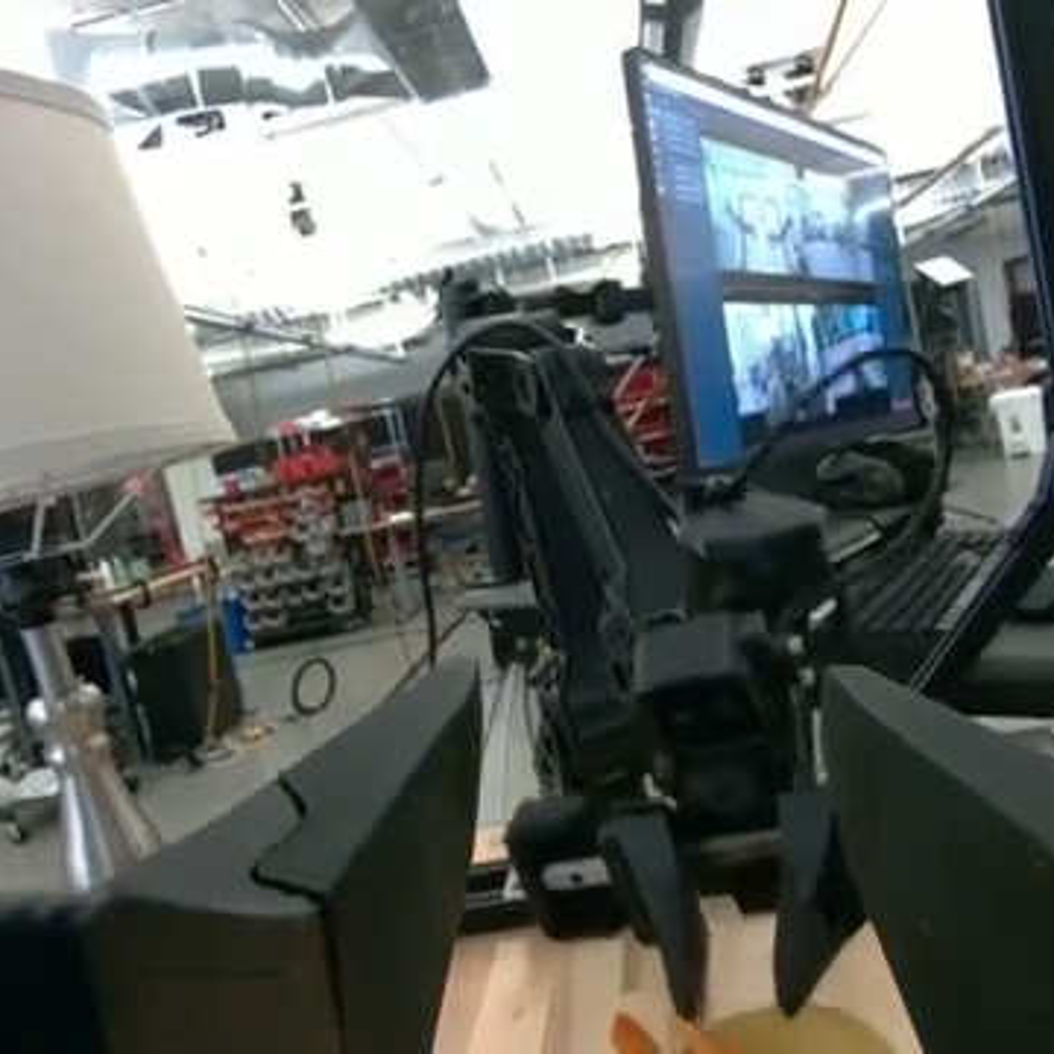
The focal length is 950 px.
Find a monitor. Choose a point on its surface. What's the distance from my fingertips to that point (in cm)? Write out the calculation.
Where the fingertips would meet: at (655, 702), depth ≈ 11.0 cm
Monitor: at (765, 188), depth ≈ 107.8 cm
Ahead = object depth - fingertip depth = 107.8 - 11.0 = 96.8 cm
Right of the fingertips ≈ 21.6 cm
Down from the fingertips ≈ -41.5 cm
Distance = √(ahead² + right² + down²) = √(96.8² + 21.6² + (-41.5)²) = 107.5 cm
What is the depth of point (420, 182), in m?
4.638
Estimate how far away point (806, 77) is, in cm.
444.1
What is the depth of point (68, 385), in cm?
44.4
